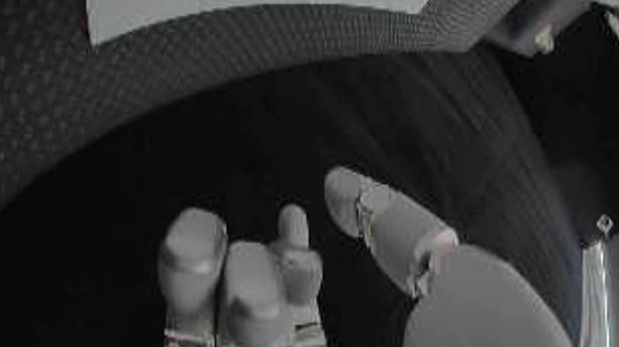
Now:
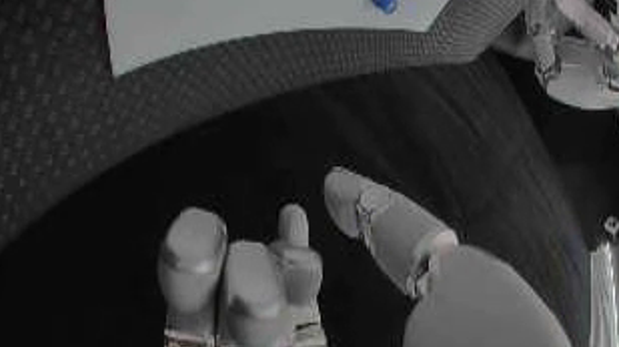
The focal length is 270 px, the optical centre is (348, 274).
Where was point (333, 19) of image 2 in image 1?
out of view
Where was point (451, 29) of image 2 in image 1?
[443, 13]
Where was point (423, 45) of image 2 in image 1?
[414, 28]
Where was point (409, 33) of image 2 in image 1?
[400, 14]
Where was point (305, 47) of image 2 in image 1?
[291, 22]
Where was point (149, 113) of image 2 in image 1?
[129, 85]
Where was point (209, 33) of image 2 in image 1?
[190, 3]
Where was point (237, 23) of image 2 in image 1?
out of view
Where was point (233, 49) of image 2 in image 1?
[216, 21]
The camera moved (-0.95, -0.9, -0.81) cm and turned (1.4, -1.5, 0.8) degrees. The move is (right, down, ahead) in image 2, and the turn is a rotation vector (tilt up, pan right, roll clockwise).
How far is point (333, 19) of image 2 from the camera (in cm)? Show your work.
In image 1: out of view, so can't triangulate
Estimated depth ≈ 21.1 cm
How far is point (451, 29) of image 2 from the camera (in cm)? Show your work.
In image 1: (443, 13)
Lens distortion: too large to triangulate
Estimated depth ≈ 38.4 cm
